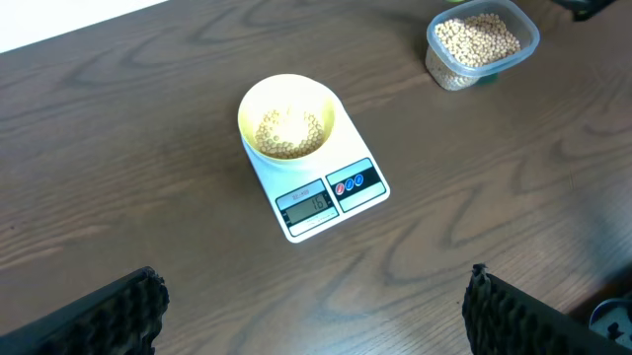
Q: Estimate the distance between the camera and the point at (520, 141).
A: Approx. 48.7 cm
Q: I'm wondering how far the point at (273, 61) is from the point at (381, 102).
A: Approx. 18.6 cm
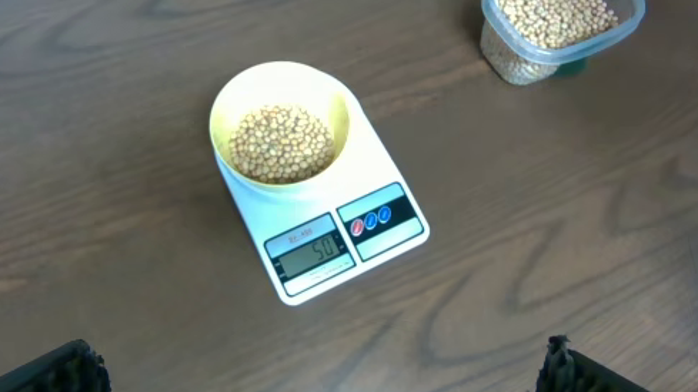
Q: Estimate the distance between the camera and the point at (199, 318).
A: Approx. 39.8 cm
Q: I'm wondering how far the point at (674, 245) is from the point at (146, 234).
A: Approx. 51.3 cm
